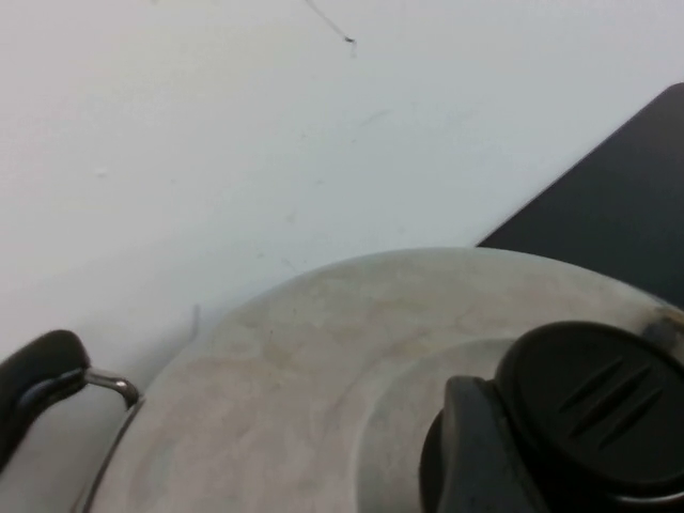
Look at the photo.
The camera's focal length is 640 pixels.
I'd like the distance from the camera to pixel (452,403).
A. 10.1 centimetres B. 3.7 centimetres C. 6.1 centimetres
A
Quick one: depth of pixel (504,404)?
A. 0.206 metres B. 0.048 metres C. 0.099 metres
C
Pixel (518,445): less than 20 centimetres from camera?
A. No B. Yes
B
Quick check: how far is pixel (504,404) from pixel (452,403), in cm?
0.8 centimetres
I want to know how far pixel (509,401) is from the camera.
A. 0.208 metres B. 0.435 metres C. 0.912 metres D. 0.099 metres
D
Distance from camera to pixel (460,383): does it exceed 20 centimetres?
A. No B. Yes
A
